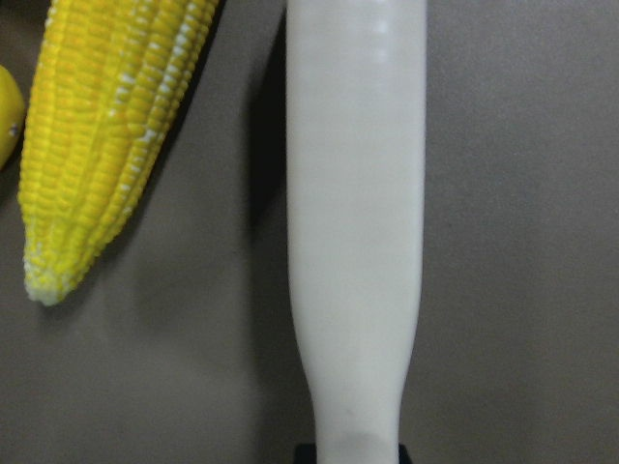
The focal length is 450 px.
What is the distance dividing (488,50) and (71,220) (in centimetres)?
17.4

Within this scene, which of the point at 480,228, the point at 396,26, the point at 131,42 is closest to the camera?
the point at 396,26

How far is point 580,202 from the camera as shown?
181 millimetres

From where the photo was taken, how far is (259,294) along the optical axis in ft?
0.627

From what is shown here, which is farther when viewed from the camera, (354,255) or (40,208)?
(40,208)

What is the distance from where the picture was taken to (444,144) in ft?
0.606

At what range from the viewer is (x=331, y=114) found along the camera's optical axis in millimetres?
113

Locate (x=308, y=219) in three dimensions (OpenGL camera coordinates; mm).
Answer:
(-1, 3, -117)

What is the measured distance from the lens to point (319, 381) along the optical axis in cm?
12.1

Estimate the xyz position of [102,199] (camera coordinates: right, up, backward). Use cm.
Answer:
(-7.4, 1.1, -15.9)

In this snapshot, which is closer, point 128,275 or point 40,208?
point 40,208

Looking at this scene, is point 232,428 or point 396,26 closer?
point 396,26

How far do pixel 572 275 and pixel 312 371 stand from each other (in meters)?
0.123

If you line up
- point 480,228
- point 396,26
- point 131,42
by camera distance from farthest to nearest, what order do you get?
1. point 480,228
2. point 131,42
3. point 396,26

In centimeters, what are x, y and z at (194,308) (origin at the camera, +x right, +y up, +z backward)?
(-5.0, -3.4, -19.3)

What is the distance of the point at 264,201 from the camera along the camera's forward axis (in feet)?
0.623

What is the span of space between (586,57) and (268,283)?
0.523 ft

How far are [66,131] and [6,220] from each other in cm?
7.5

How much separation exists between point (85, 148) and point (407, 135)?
108 millimetres

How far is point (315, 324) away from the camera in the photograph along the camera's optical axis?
0.119 metres

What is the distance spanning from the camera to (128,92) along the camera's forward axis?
15.0cm

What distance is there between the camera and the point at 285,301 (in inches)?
7.50

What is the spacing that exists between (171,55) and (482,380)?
175 millimetres
